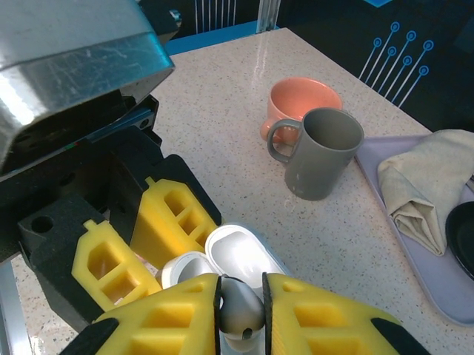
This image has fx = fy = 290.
Give your best guess for how wide the matte grey mug is. (in centimetres) Number only.
10.8
